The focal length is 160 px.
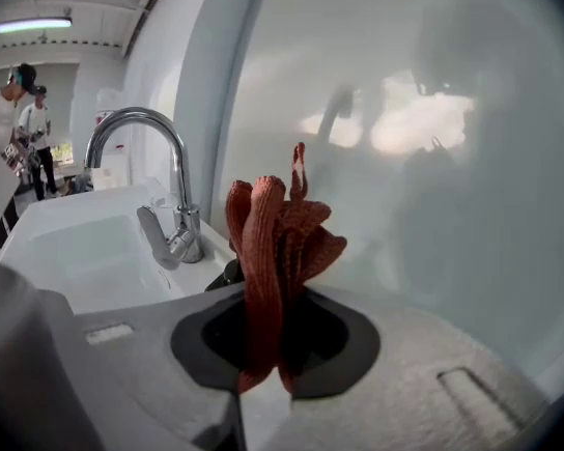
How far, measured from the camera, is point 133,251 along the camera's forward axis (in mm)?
350

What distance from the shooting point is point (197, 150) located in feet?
1.442

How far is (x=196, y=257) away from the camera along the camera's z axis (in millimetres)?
272

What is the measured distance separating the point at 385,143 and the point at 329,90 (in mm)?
157

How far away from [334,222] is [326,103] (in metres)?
0.251

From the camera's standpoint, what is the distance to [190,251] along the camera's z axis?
261 mm

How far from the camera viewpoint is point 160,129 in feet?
0.489

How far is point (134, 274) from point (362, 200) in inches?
22.85

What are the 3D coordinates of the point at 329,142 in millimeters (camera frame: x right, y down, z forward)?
(97, -165, 282)

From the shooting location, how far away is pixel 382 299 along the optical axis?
0.989 feet

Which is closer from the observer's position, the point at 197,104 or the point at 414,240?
the point at 414,240

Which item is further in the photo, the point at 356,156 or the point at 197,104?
the point at 197,104

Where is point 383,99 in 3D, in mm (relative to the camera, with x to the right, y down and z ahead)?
(188, -221, 200)

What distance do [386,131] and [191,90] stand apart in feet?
1.713

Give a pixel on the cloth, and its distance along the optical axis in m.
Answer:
[276, 238], 0.089 m

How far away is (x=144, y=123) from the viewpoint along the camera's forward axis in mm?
133

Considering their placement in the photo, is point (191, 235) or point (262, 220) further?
point (191, 235)

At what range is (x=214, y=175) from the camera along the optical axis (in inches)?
20.56

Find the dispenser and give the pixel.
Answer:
[223, 276]
